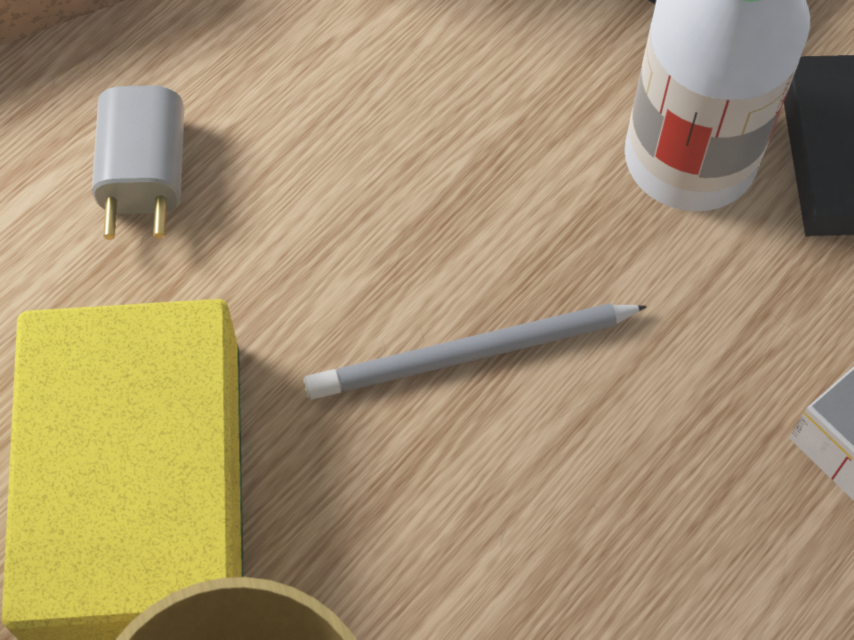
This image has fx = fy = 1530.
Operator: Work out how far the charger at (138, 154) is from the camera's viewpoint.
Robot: 23.0 inches
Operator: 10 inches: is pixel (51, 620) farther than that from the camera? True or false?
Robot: true
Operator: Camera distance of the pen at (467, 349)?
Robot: 22.4 inches
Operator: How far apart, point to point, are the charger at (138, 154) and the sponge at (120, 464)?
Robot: 5.2 inches
